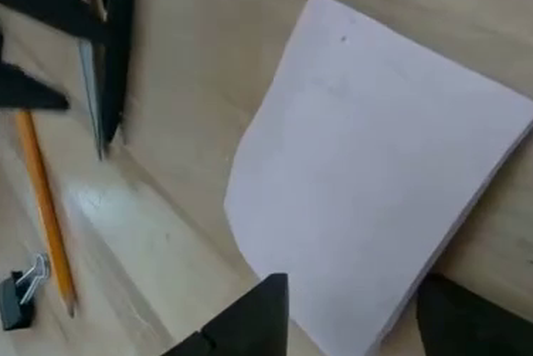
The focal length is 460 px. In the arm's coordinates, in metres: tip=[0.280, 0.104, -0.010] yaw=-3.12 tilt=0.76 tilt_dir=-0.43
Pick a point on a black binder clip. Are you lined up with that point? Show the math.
Black binder clip: at (16, 290)
Going straight down, the gripper lands at: (357, 289)
Gap right in the picture ~ -0.239 m
Gap up in the picture ~ -0.036 m
Picture right, in the arm's axes = (cos(yaw), sin(yaw)) = (cos(-3.12), sin(-3.12)) = (-1.000, -0.022)
Picture up, in the arm's axes = (-sin(yaw), cos(yaw)) = (0.022, -1.000)
Move = gap right * picture right + gap up * picture up = -0.239 * (-1.000, -0.022) + (-0.036) * (0.022, -1.000) = (0.238, 0.041) m
Target = tip + move = (0.280, 0.104) + (0.238, 0.041) = (0.518, 0.145) m
Length of the move = sqrt(0.238**2 + 0.041**2) = 0.242 m
Lined up (within 0.02 m)? 0.242 >= 0.02, so no
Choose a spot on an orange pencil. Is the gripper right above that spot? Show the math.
Orange pencil: at (34, 148)
Going straight down, the gripper lands at: (357, 289)
Gap right in the picture ~ -0.211 m
Gap up in the picture ~ 0.046 m
Picture right, in the arm's axes = (cos(yaw), sin(yaw)) = (cos(-3.12), sin(-3.12)) = (-1.000, -0.022)
Picture up, in the arm's axes = (-sin(yaw), cos(yaw)) = (0.022, -1.000)
Move = gap right * picture right + gap up * picture up = -0.211 * (-1.000, -0.022) + 0.046 * (0.022, -1.000) = (0.212, -0.041) m
Target = tip + move = (0.280, 0.104) + (0.212, -0.041) = (0.492, 0.063) m
Length of the move = sqrt(0.212**2 + (-0.041)**2) = 0.216 m
Lined up (within 0.02 m)? 0.216 >= 0.02, so no
